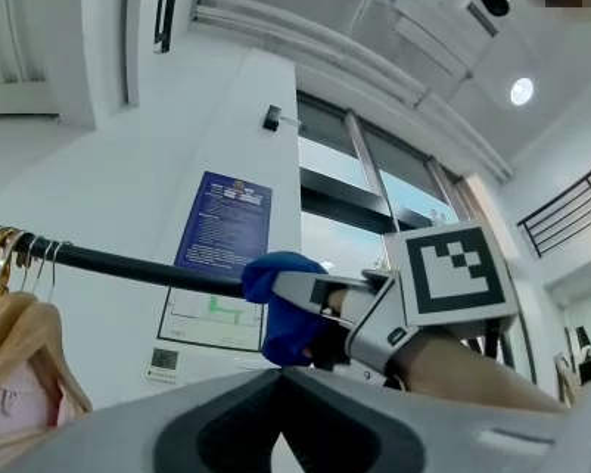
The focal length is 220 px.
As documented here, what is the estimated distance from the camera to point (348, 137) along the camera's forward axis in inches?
103.79

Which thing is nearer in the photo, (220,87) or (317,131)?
(220,87)

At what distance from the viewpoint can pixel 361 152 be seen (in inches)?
90.90

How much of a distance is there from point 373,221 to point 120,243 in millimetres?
1616

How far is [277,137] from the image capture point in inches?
47.79

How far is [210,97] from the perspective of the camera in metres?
1.213

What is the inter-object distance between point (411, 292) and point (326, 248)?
129.3 centimetres

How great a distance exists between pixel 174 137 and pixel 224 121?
0.310 meters

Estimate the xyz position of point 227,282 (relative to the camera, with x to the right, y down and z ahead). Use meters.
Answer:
(-0.076, 0.051, 0.238)

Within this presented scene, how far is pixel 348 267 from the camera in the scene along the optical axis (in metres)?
1.395

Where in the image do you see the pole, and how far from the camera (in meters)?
[128, 265], 0.200 meters

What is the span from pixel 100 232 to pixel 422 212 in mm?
2735

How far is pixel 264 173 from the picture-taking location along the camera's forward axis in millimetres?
1004

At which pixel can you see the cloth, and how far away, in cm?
(280, 308), 20.0 cm

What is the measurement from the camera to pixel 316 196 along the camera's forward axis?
1.521 metres

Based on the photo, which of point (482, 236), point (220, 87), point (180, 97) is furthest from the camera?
point (220, 87)

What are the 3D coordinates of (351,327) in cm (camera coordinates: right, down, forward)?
(4.2, 6.7, 15.4)

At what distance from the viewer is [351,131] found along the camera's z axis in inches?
102.36

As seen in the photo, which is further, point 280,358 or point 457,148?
point 457,148
